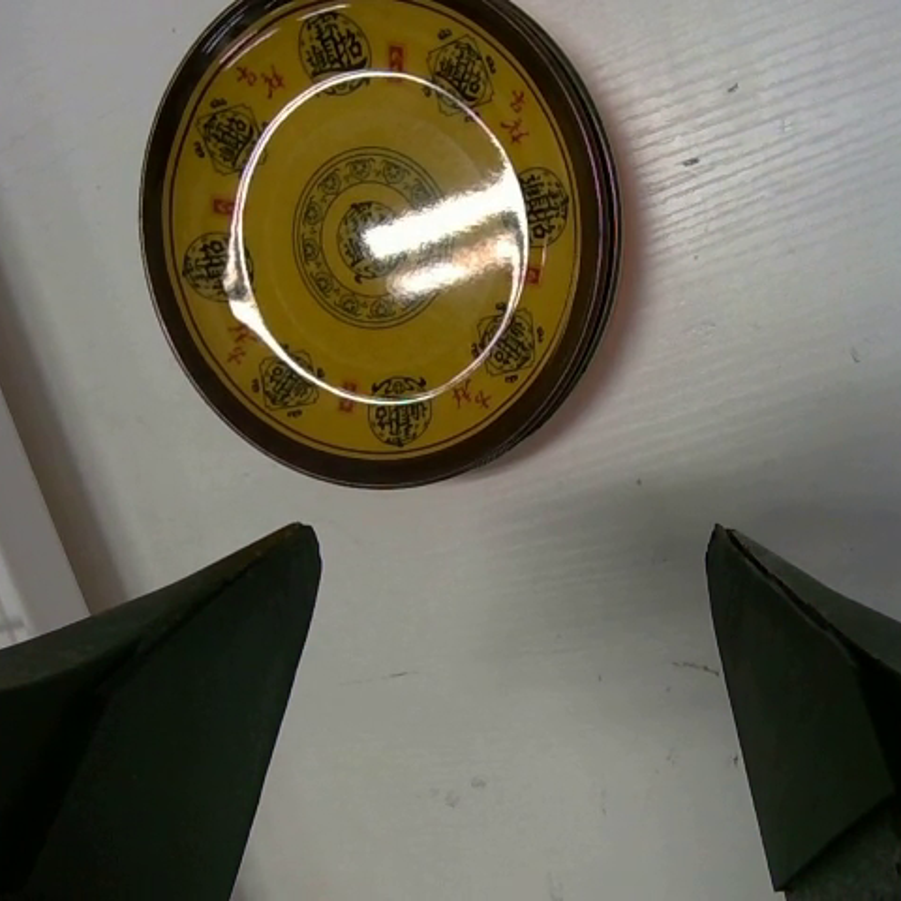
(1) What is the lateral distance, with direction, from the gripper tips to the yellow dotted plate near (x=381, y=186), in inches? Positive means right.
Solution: -1.8
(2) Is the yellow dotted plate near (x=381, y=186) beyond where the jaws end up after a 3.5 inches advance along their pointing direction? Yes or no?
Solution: yes
